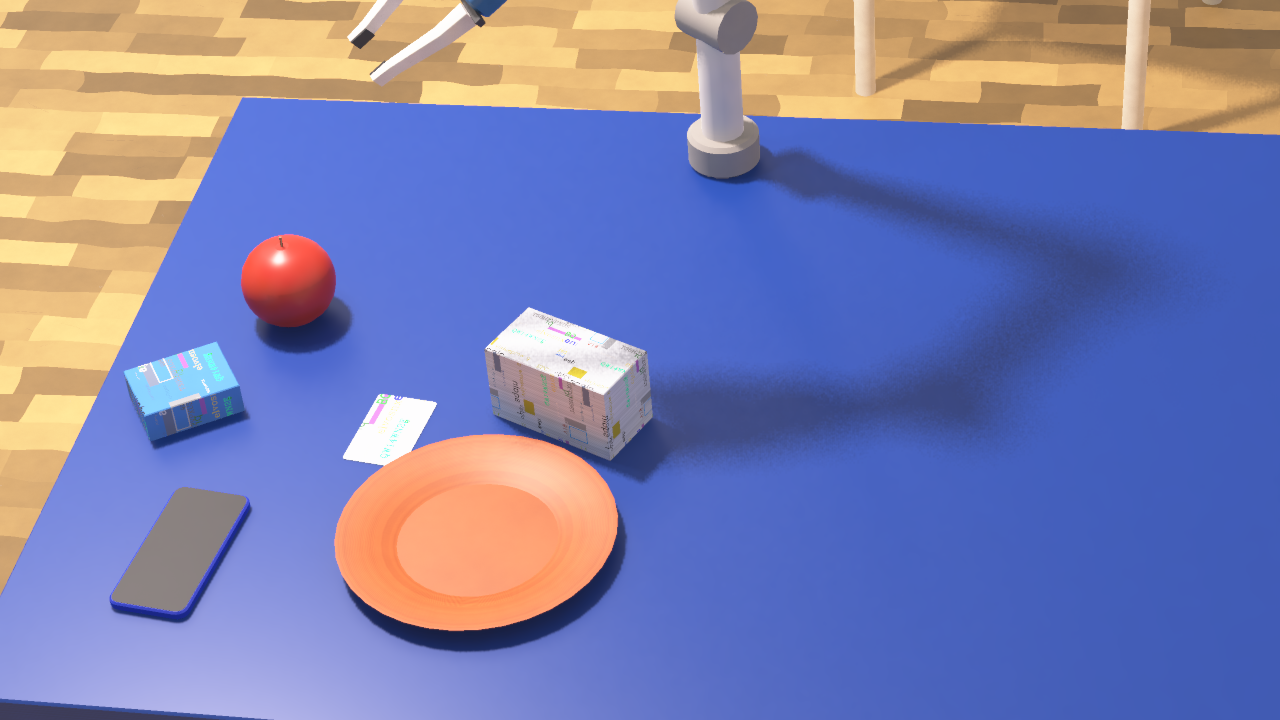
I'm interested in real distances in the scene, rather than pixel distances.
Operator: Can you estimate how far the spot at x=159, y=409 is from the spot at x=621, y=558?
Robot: 1.4 feet.
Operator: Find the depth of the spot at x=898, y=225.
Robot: 8.0 feet.
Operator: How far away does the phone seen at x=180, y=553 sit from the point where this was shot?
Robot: 7.1 feet.
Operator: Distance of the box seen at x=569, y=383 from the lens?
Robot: 7.2 feet.
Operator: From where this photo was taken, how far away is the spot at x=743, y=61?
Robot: 12.4 feet.
